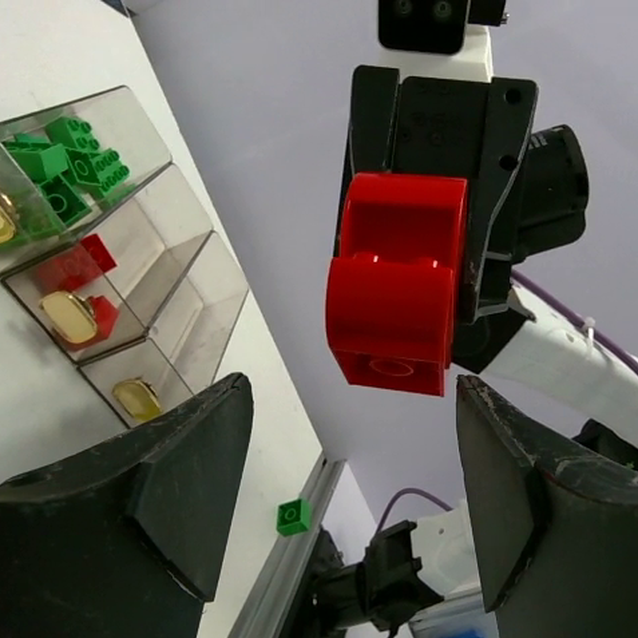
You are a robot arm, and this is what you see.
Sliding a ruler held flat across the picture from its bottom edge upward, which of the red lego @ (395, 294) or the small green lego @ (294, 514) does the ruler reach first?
the small green lego
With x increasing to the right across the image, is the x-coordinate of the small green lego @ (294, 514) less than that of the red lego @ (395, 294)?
yes
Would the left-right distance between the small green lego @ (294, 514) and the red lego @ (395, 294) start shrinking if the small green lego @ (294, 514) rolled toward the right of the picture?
yes
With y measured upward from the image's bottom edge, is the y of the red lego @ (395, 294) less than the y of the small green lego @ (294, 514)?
no
